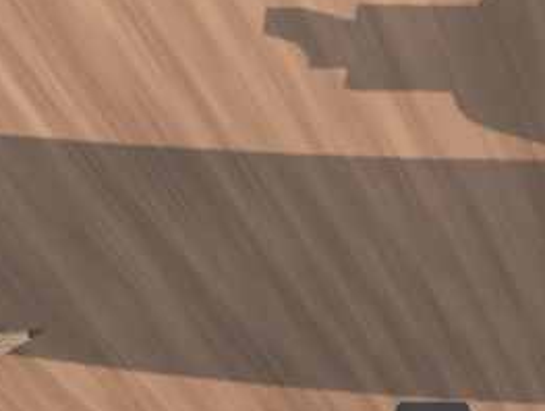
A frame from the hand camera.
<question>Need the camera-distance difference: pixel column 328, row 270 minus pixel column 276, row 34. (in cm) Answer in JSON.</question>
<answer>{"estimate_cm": 5.6}</answer>
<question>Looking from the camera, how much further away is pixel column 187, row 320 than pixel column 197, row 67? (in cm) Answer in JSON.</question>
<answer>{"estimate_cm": 6.1}</answer>
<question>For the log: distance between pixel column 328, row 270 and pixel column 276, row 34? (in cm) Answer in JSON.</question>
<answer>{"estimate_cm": 8.9}</answer>
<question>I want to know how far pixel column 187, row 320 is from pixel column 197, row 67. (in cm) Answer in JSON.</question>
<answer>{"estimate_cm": 9.9}</answer>
